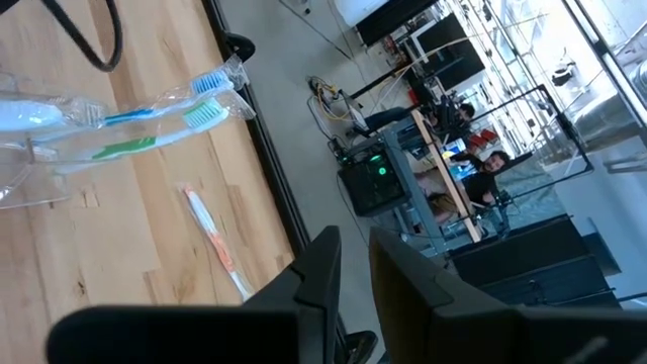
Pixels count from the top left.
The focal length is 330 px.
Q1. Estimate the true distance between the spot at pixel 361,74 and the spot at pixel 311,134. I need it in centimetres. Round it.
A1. The Euclidean distance from the spot at pixel 361,74 to the spot at pixel 311,134 measures 177 cm.

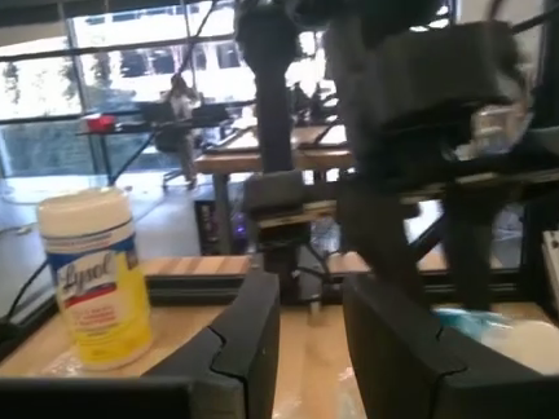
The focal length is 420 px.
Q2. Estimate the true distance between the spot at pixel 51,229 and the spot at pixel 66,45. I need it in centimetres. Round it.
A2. The Euclidean distance from the spot at pixel 51,229 to the spot at pixel 66,45 measures 504 cm.

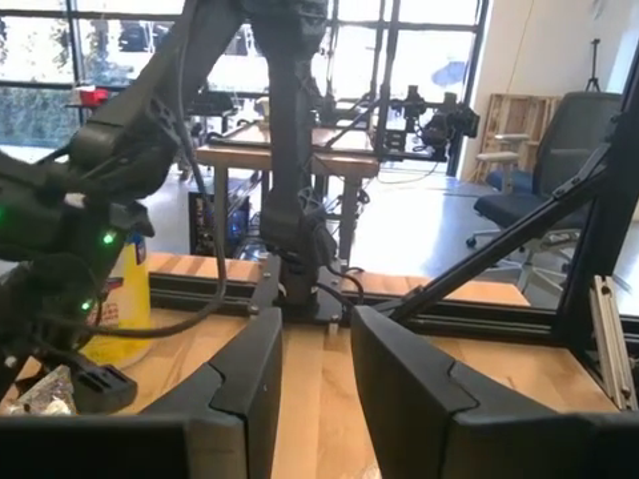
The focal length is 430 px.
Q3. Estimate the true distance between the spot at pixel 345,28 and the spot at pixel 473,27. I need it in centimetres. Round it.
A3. The Euclidean distance from the spot at pixel 345,28 to the spot at pixel 473,27 measures 122 cm.

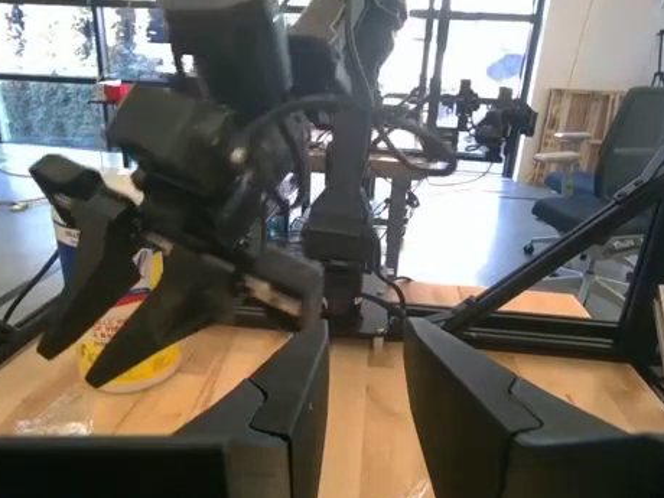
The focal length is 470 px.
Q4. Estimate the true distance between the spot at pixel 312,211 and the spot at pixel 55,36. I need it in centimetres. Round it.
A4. The Euclidean distance from the spot at pixel 312,211 to the spot at pixel 55,36 measures 516 cm.

